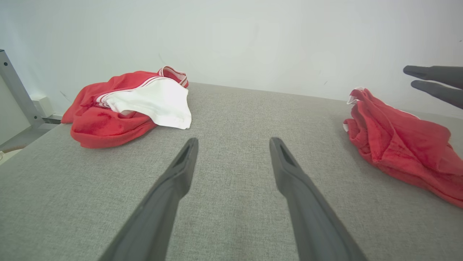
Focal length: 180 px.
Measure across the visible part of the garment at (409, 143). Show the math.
Physical size ≈ 8.6 cm
Edges: (393, 177), (421, 119)
Size in the image = √((421 - 393)² + (177 - 119)²) = 64 px
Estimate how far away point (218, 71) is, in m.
0.624
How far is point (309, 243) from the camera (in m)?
0.061
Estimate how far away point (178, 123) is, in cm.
28.2
